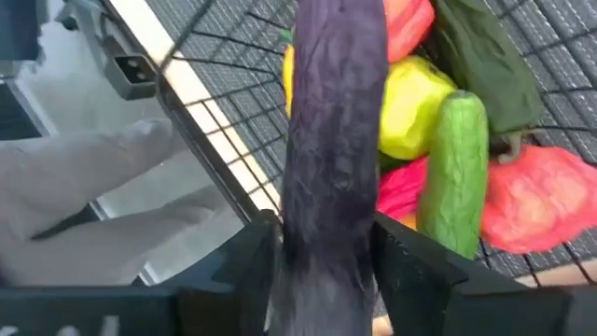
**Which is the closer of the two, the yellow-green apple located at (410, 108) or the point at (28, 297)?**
the point at (28, 297)

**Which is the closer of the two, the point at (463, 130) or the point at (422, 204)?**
the point at (463, 130)

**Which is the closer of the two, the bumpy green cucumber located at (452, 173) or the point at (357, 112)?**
the point at (357, 112)

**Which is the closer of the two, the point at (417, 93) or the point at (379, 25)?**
the point at (379, 25)

